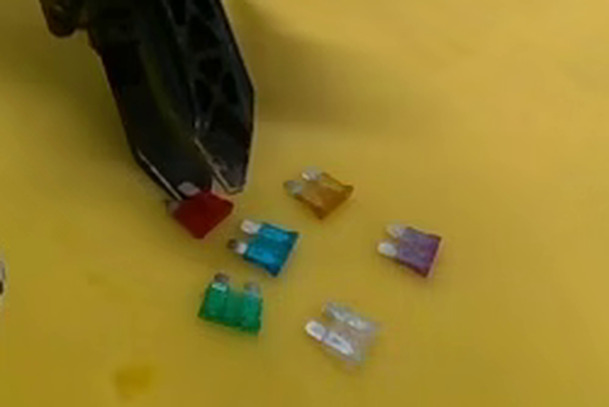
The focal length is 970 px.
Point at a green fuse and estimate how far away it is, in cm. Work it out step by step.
Location: (230, 308)
Edge pixels: (205, 293), (262, 312)
Size in pixels = √((262 - 205)² + (312 - 293)²) = 60 px
Real size ≈ 1.7 cm
Distance from the camera = focal length × real size / size in pixels = 970 × 1.7 / 60 = 27.5 cm
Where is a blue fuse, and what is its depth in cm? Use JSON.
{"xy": [269, 247], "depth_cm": 29.6}
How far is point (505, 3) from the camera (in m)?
0.448
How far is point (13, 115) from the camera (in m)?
0.312
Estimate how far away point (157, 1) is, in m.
0.273
